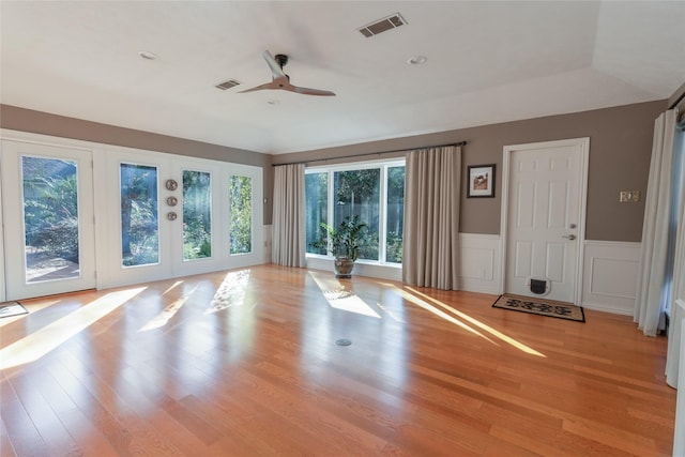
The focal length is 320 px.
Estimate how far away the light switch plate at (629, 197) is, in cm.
399.6
